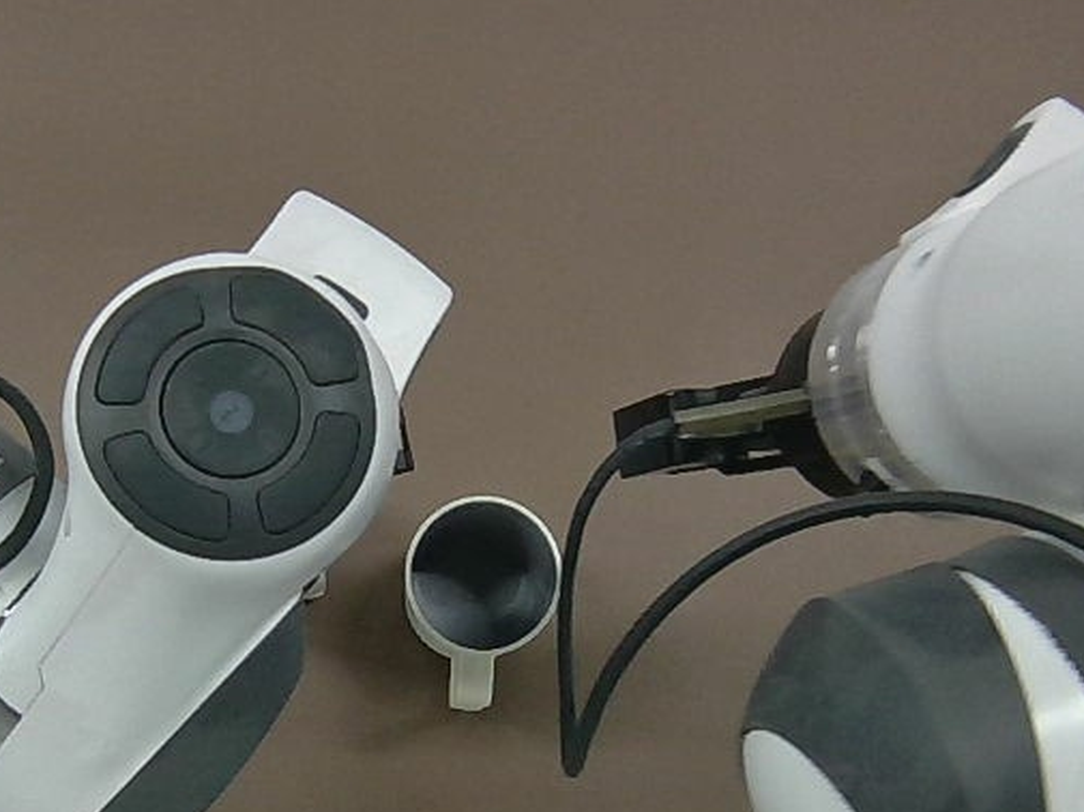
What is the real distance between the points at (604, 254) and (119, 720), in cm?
61.0
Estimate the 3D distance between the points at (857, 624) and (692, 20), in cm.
65.9
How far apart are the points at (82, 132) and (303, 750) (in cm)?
39.5
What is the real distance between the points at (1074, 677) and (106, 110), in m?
0.713
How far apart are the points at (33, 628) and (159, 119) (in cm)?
61.3
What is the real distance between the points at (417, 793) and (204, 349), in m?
0.541
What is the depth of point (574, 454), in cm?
86.8
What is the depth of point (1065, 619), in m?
0.333
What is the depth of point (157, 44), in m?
0.890
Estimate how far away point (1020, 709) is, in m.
0.325
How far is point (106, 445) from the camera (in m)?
0.330
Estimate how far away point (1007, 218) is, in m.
0.353
